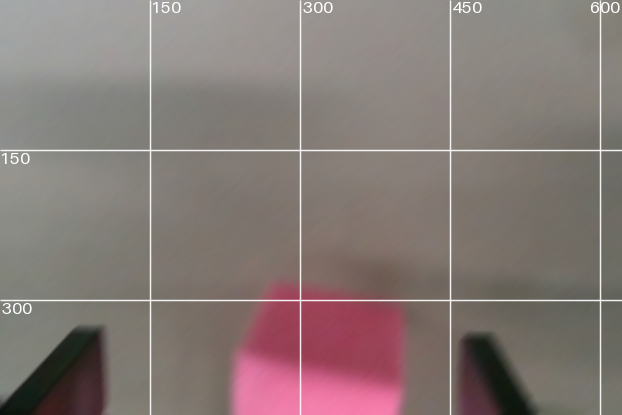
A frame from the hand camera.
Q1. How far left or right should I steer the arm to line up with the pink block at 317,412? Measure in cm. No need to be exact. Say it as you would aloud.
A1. one centimetre to the right

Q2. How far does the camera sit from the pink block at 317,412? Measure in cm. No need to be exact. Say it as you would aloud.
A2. twenty-one centimetres

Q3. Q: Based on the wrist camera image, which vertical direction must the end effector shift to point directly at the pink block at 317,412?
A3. down

